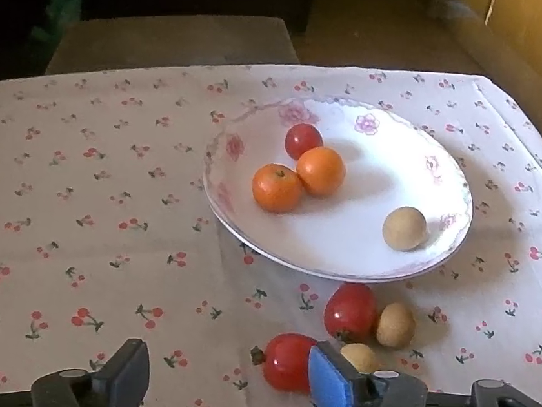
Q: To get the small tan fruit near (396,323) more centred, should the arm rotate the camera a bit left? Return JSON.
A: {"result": "no"}
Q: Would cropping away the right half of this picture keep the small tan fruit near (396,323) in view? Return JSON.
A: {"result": "no"}
